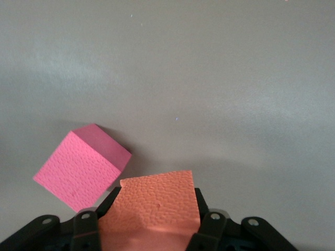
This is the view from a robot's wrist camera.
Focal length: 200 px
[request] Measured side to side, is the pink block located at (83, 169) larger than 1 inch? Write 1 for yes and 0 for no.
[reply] 1
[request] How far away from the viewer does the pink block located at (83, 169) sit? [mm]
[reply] 187
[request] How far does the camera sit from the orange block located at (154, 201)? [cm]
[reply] 12.0
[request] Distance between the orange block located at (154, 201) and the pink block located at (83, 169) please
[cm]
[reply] 9.8
